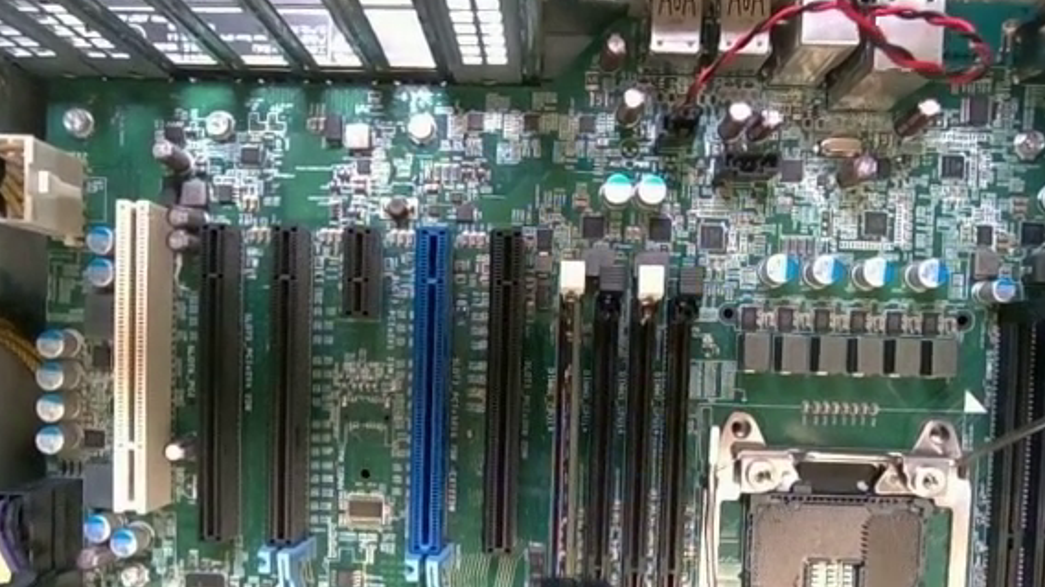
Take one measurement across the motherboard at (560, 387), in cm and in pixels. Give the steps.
Real span ≈ 26.9 cm
Edge pixels: (49, 420), (996, 360)
Span in pixels = sqrt((996 - 49)^2 + (420 - 360)^2) = 949 px
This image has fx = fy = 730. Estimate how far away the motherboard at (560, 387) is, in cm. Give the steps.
Depth = focal length * real span / span in pixels = 730 * 26.9 / 949 = 20.7 cm
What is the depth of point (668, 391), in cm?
20.4
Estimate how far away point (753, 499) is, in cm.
20.5
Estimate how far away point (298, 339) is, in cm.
20.5
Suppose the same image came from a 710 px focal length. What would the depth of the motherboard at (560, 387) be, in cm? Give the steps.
Depth = focal length * real span / span in pixels = 710 * 26.9 / 949 = 20.1 cm
